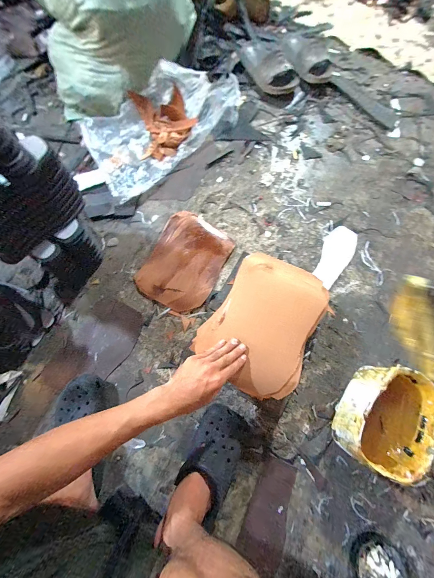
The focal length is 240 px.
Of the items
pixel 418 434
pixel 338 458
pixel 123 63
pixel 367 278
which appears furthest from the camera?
pixel 123 63

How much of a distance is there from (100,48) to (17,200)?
0.58m

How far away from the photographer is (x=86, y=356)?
0.61 meters

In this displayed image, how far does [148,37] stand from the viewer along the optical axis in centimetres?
71.8

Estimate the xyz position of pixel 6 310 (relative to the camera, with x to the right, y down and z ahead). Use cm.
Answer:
(-51.8, 5.3, 59.9)

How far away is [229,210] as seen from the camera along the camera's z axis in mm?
738

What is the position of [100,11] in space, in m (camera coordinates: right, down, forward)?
(-0.316, -0.752, 0.659)

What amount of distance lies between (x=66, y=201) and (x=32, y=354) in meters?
0.42

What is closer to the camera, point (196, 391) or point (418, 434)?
point (196, 391)

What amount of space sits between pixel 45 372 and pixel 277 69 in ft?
3.80

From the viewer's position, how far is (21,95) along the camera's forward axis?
0.89m

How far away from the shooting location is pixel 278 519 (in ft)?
1.67

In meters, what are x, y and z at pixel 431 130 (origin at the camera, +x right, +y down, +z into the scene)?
(0.715, -0.527, 0.811)

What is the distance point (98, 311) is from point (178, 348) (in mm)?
242

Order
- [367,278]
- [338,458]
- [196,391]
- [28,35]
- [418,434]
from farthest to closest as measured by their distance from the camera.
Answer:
[28,35] → [367,278] → [338,458] → [418,434] → [196,391]

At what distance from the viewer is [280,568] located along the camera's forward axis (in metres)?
0.48

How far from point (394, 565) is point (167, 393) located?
0.56m

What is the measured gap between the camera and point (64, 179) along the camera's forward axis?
53.8 centimetres

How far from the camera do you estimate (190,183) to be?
0.75m

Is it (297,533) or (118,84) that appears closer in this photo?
(297,533)

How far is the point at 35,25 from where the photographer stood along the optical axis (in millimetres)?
918

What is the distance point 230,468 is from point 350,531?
270 mm

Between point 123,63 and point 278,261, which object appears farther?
point 123,63
